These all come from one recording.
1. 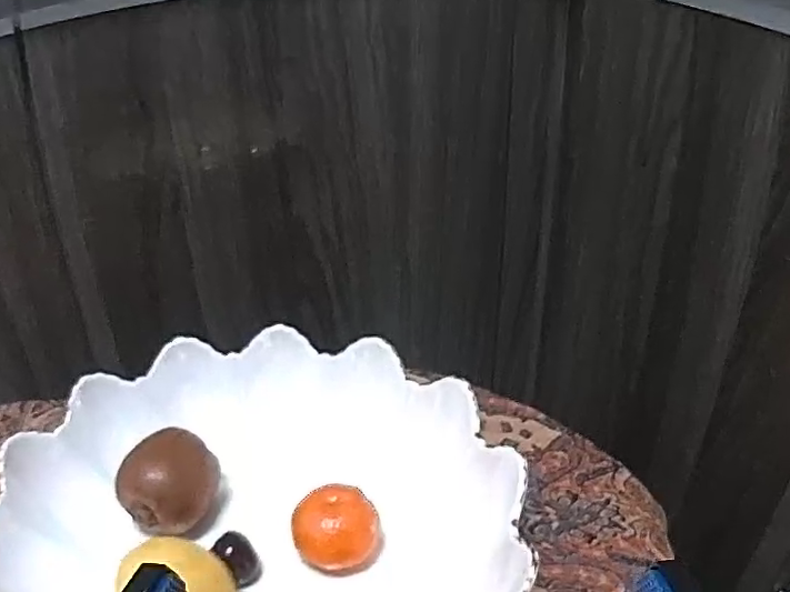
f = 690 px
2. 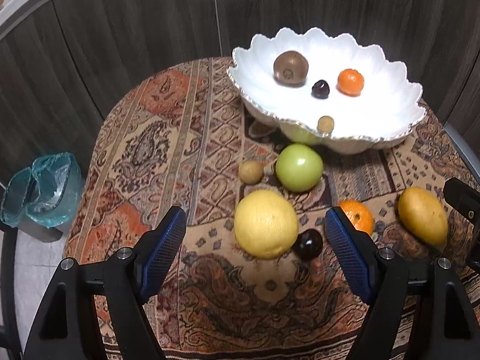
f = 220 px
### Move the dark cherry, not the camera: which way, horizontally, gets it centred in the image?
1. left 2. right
1.

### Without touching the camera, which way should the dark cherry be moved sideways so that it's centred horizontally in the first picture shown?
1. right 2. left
1.

